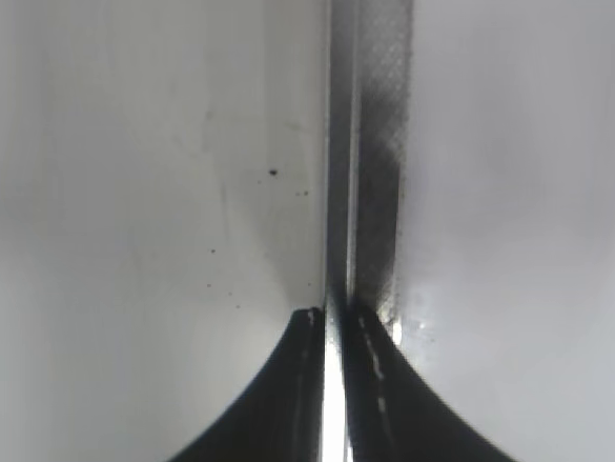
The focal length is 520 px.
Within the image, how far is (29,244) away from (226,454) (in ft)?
0.24

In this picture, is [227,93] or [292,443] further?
[227,93]

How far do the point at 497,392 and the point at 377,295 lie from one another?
0.04 metres

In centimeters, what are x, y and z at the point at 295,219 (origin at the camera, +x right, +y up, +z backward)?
(-0.3, 0.3, -11.2)

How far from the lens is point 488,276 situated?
114 mm

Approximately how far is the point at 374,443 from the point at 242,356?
0.06 meters

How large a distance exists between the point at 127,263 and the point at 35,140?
0.03 metres

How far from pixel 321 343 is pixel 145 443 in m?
0.06

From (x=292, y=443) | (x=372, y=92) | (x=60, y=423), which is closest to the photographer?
(x=292, y=443)

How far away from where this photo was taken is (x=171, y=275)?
11.6 centimetres

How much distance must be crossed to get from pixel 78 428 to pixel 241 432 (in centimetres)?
7.8

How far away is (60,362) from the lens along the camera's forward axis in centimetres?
12.5

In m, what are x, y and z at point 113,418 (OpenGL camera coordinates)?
(-0.047, -0.046, -0.130)

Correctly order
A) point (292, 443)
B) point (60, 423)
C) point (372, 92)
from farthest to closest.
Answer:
point (60, 423)
point (372, 92)
point (292, 443)

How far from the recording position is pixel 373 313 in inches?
4.55

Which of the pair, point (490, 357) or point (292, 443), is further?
point (490, 357)

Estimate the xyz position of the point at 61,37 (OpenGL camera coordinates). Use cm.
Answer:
(-4.7, 3.7, -9.9)

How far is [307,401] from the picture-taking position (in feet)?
0.27

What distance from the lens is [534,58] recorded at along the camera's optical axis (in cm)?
9.7

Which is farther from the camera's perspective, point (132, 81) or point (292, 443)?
point (132, 81)

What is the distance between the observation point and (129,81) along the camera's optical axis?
0.10 m

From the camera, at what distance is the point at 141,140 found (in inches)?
4.15

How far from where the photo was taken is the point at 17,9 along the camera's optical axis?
0.10 metres
